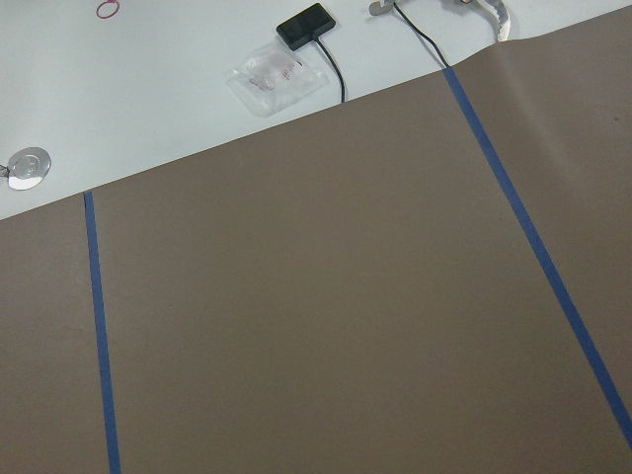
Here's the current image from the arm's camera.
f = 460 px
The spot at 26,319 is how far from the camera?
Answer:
45.5cm
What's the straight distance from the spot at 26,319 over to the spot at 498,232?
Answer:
46.2cm
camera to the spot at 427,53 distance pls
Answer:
61.3cm
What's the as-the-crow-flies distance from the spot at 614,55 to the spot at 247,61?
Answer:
45.0cm
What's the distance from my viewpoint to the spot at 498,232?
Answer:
41.0cm
